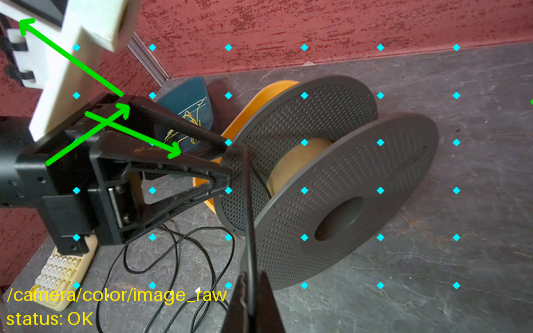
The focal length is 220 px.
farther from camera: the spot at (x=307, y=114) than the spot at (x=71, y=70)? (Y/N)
Y
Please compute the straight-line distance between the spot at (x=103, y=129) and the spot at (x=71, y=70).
0.032 meters
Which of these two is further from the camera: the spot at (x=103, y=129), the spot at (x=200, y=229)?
the spot at (x=200, y=229)
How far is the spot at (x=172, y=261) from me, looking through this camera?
0.363 meters
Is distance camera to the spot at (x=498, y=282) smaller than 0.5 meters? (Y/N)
Y
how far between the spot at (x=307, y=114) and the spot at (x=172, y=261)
0.325 meters
